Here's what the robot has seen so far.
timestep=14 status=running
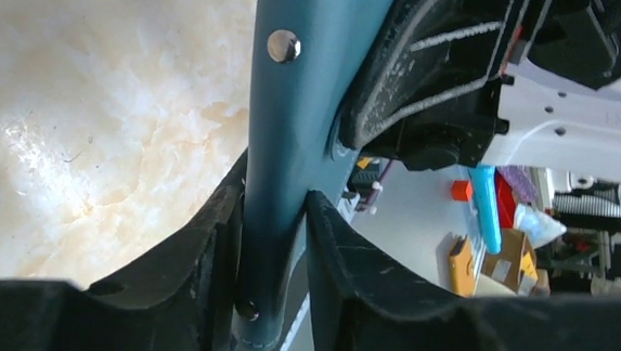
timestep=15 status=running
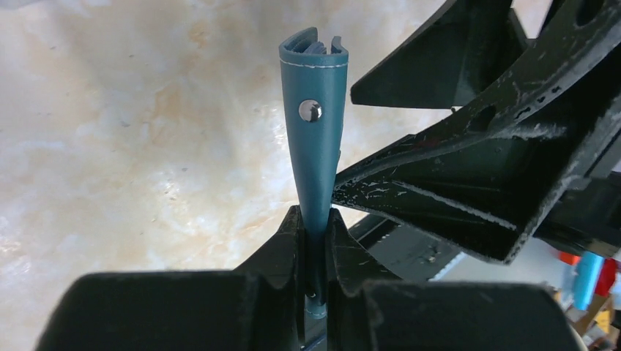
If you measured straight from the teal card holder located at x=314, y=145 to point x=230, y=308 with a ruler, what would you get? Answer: Approximately 2.7 in.
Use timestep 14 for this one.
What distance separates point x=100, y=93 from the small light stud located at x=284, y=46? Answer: Best guess: 8.2 in.
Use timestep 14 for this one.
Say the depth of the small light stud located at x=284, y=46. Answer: Looks like 3.6 in.
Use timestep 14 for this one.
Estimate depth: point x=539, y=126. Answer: Somewhere near 14.8 in.
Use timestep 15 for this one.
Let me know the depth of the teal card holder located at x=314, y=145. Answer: Estimated at 3.7 in.
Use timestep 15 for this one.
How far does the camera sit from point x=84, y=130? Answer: Looks like 7.2 in.
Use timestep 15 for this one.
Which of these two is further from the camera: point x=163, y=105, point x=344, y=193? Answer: point x=163, y=105
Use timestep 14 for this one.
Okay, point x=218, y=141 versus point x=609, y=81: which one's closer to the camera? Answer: It's point x=609, y=81.
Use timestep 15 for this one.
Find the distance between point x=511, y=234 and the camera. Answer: 4.6 in from the camera.
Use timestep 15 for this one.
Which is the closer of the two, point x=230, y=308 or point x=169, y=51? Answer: Point x=230, y=308, by the look of it.
